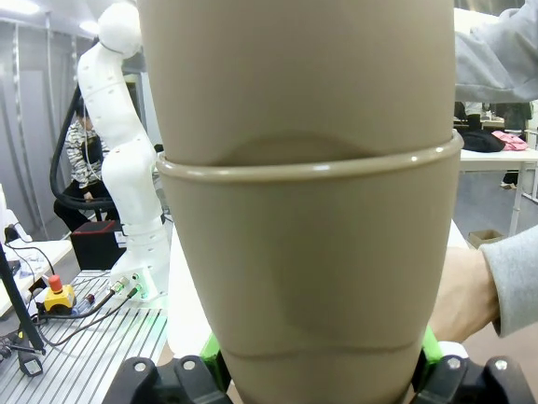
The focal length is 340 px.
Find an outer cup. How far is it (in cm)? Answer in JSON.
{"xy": [315, 259], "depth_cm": 6.4}
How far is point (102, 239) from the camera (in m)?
1.973
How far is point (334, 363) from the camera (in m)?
0.077
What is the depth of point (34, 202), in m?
2.983
